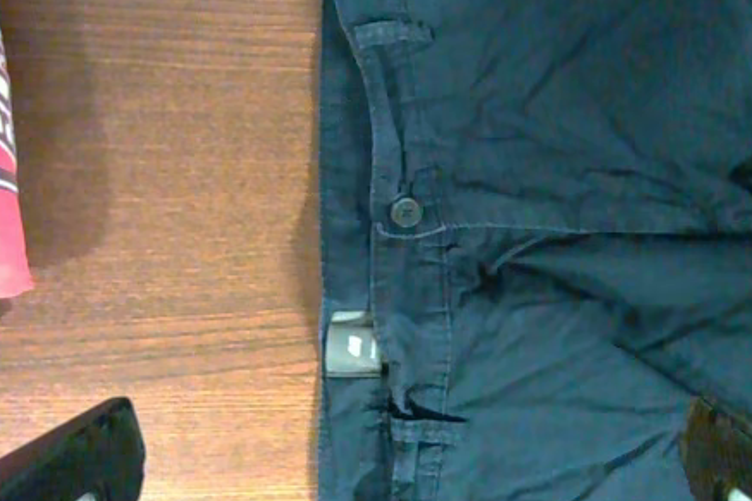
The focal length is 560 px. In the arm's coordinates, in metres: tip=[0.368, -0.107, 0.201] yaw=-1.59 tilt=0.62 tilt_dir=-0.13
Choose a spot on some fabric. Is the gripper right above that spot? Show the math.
Fabric: at (639, 176)
Where the gripper would land: (384, 353)
Gap right in the image ≈ 0.145 m
Gap up in the image ≈ 0.100 m
Image right, in the arm's axes = (cos(yaw), sin(yaw)) = (cos(-1.59), sin(-1.59)) = (-0.019, -1.000)
Image up, in the arm's axes = (-sin(yaw), cos(yaw)) = (1.000, -0.019)
Move = gap right · image right + gap up · image up = 0.145 · (-0.019, -1.000) + 0.100 · (1.000, -0.019) = (0.097, -0.147) m
New position = tip + move = (0.368, -0.107) + (0.097, -0.147) = (0.465, -0.254) m
Distance to move = √(0.097² + (-0.147)²) = 0.176 m
Lined up (within 0.02 m)? 0.176 ≥ 0.02, so no
